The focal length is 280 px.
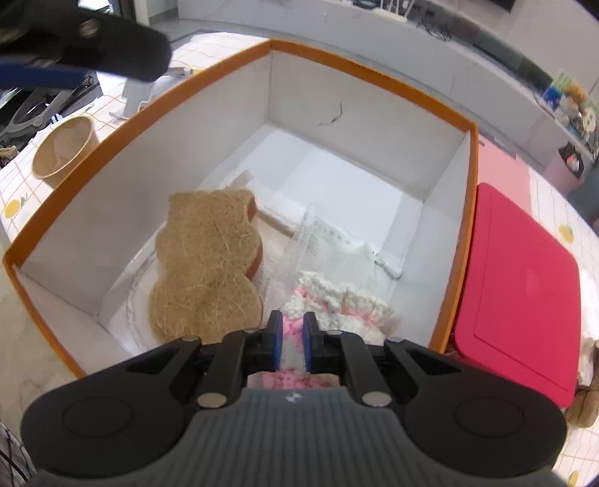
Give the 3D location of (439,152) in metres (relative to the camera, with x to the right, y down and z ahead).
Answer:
(0.138, -0.095, 0.231)

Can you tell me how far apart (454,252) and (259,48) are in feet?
0.775

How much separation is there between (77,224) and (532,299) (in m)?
0.276

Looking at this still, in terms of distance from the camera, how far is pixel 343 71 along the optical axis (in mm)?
220

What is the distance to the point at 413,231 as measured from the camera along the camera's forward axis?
257 mm

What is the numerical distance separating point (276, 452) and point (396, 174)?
0.290 meters

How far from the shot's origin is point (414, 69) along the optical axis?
120.3cm

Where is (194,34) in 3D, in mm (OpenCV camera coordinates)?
(-651, -1418, 1328)

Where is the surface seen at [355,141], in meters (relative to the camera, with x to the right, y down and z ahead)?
(0.064, -0.117, 0.278)

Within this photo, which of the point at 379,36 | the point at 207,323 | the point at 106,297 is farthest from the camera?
the point at 379,36

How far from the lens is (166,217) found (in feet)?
0.770

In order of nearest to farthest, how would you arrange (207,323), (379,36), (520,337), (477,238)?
1. (520,337)
2. (477,238)
3. (207,323)
4. (379,36)

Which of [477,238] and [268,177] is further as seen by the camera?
[268,177]

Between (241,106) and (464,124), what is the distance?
0.693 feet

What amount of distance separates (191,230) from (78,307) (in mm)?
117

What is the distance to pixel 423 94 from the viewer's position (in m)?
0.200

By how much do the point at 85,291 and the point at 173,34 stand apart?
2.012m

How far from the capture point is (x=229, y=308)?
154 mm

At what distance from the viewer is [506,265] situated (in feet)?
0.389

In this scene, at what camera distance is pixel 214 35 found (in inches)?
17.50

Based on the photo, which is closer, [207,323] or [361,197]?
[207,323]

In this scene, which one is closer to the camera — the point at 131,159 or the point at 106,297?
the point at 131,159

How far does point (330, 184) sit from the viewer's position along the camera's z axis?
27.4 cm
